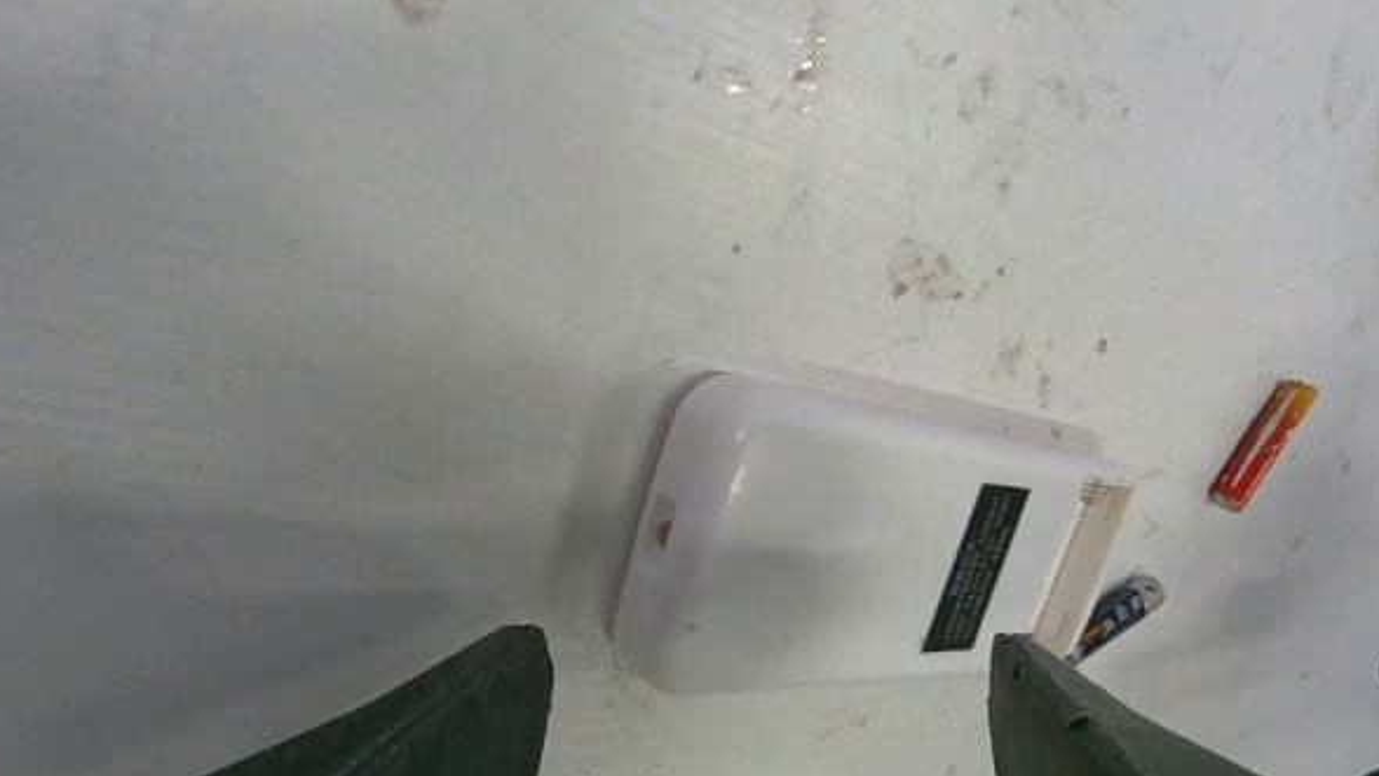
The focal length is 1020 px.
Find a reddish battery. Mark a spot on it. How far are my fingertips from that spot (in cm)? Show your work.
Where the fingertips would meet: at (766, 648), depth ~ 14.9 cm
Reddish battery: at (1258, 448), depth ~ 29.7 cm
Ahead = object depth - fingertip depth = 29.7 - 14.9 = 14.8 cm
Right of the fingertips ~ 13.9 cm
Down from the fingertips ~ -4.2 cm
Straight-line distance = sqrt(ahead**2 + right**2 + down**2) = sqrt(14.8**2 + 13.9**2 + (-4.2)**2) = 20.7 cm
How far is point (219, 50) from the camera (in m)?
0.11
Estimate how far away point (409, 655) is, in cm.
15.3
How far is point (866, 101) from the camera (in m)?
0.17
